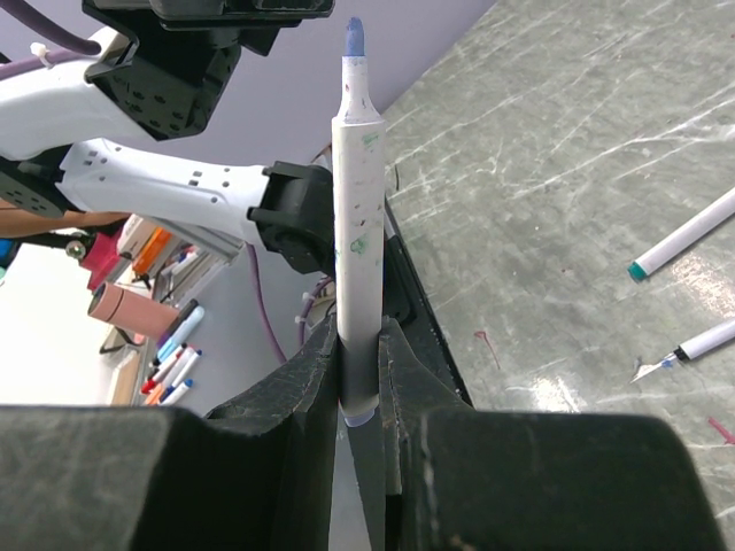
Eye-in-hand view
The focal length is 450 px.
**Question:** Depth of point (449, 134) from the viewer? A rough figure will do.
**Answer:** Somewhere near 528 millimetres.

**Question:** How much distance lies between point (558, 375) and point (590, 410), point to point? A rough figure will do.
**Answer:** Straight line: 32 millimetres.

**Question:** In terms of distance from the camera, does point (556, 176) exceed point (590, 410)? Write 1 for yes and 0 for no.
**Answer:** 1

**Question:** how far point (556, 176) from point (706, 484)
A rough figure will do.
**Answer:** That's roughly 255 millimetres.

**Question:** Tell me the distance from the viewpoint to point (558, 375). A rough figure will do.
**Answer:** Estimated at 317 millimetres.

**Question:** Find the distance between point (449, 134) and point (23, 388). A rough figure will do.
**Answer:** 2456 millimetres or so.

